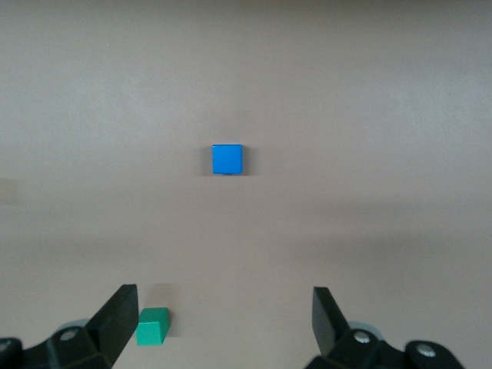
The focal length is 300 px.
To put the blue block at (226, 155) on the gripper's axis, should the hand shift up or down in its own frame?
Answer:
up
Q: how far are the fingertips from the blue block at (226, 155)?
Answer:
14.2 inches
